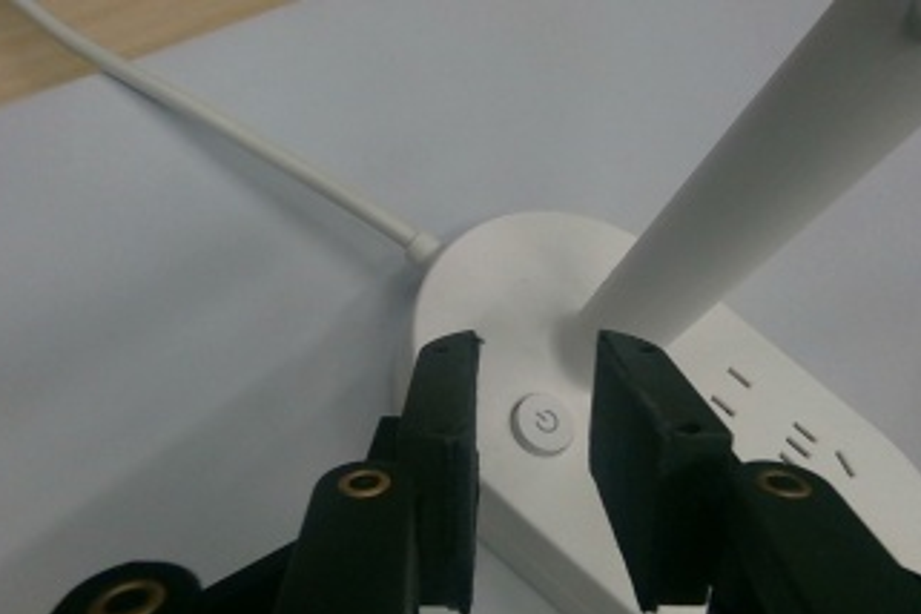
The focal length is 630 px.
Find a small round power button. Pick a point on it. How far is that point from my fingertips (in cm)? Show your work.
Where the fingertips would meet: at (532, 386), depth ~ 11.4 cm
Small round power button: at (540, 426), depth ~ 15.2 cm
Forward = object depth - fingertip depth = 15.2 - 11.4 = 3.8 cm
Right of the fingertips ~ 0.5 cm
Down from the fingertips ~ 1.2 cm
Distance = sqrt(forward**2 + right**2 + down**2) = sqrt(3.8**2 + 0.5**2 + 1.2**2) = 4.0 cm
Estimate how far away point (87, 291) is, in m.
0.167
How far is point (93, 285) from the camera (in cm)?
16.8
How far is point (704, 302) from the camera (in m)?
0.130
